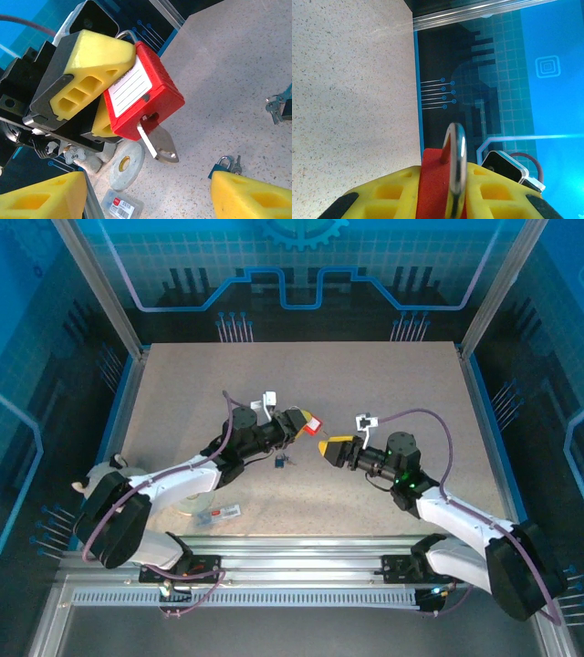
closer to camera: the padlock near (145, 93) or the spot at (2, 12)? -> The padlock near (145, 93)
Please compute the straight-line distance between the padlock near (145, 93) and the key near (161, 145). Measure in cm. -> 2.6 centimetres
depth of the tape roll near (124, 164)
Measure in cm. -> 49.9 centimetres
